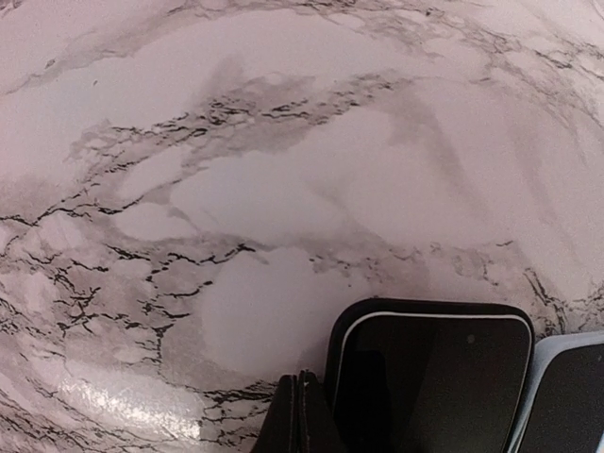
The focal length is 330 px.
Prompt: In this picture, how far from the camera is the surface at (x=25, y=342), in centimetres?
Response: 9.4cm

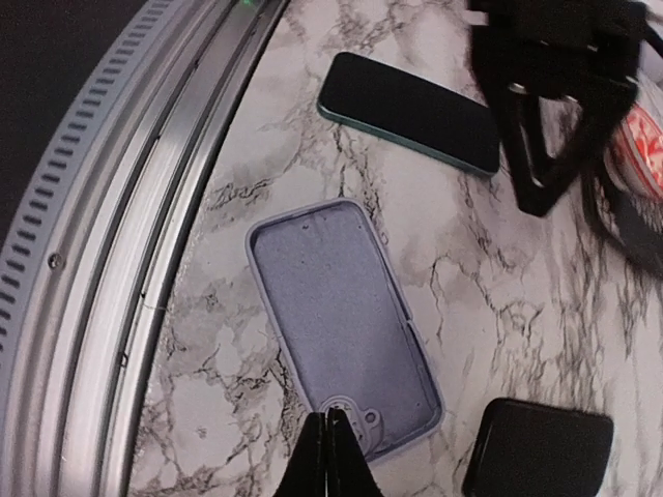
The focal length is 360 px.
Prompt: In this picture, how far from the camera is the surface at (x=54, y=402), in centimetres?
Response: 15.6cm

